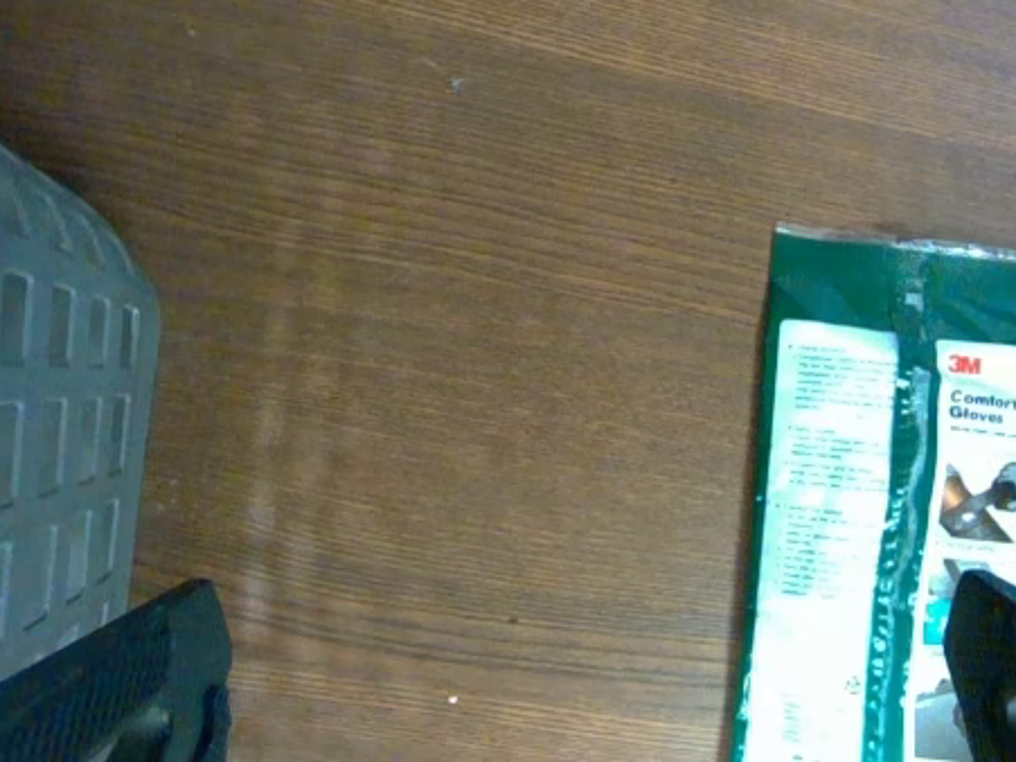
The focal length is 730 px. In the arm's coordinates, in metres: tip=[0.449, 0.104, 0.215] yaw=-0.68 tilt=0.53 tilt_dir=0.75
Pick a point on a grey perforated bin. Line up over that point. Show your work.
Grey perforated bin: at (12, 296)
Spot straight below the gripper: (544, 470)
Gap right in the picture ≈ -0.149 m
Gap up in the picture ≈ 0.056 m
Picture right, in the arm's axes = (cos(yaw), sin(yaw)) = (cos(-0.68), sin(-0.68)) = (0.778, -0.629)
Picture up, in the arm's axes = (-sin(yaw), cos(yaw)) = (0.629, 0.778)
Move = gap right × picture right + gap up × picture up = -0.149 × (0.778, -0.629) + 0.056 × (0.629, 0.778) = (-0.081, 0.137) m
New position = tip + move = (0.449, 0.104) + (-0.081, 0.137) = (0.368, 0.241) m
Length of the move = √((-0.081)² + 0.137²) = 0.159 m
Lined up before moving (within 0.02 m)? 0.159 ≥ 0.02, so no
